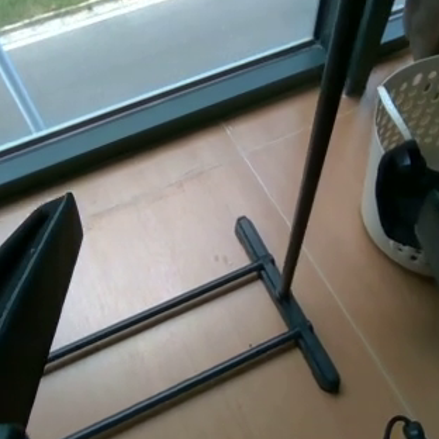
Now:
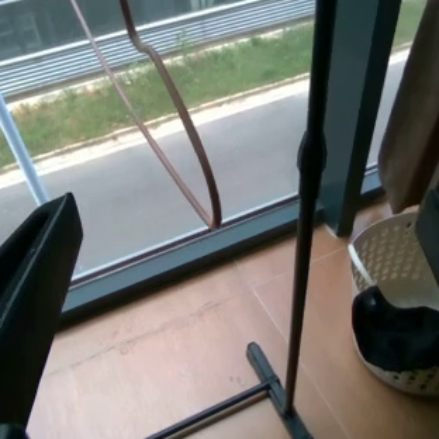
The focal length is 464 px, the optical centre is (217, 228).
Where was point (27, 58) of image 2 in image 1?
out of view
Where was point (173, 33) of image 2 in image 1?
out of view
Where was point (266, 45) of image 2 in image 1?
out of view
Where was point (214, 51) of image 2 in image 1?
out of view
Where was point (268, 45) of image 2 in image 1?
out of view
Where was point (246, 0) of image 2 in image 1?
out of view
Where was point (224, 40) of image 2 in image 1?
out of view
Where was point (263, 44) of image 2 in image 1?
out of view
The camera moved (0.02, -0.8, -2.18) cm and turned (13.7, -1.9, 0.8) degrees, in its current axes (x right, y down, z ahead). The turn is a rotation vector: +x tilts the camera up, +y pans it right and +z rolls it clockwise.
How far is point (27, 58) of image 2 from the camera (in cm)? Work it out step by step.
Same point in image 1: out of view, so can't triangulate
Depth by eye ≈ 108.6 cm
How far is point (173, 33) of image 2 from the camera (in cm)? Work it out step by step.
Same point in image 1: out of view, so can't triangulate
Depth by eye ≈ 121.6 cm
